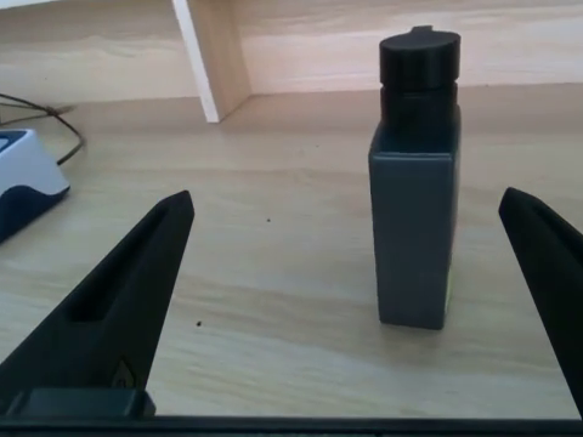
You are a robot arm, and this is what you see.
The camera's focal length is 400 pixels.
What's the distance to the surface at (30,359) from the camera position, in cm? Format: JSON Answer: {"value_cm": 7.0}
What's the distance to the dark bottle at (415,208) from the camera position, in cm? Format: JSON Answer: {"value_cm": 16.2}
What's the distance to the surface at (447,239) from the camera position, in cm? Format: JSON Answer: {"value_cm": 16.8}
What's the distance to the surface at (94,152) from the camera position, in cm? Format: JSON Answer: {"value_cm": 51.1}
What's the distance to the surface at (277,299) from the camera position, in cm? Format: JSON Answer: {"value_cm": 24.0}
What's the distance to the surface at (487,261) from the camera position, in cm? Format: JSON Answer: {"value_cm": 23.5}
